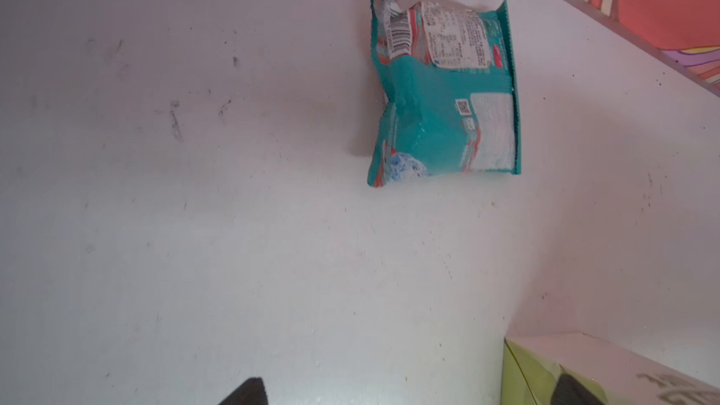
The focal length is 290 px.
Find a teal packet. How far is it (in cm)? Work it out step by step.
Position in the image: (443, 54)
Opposite edges: (444, 173), (446, 6)
Size in pixels = sqrt((446 - 444)^2 + (173 - 6)^2) = 167 px
Physical size ≈ 11.9 cm
Depth = focal length * physical size / size in pixels = 290 * 11.9 / 167 = 20.7 cm
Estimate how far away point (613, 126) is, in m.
0.346
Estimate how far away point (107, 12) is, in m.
0.161
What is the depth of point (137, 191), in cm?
16.5
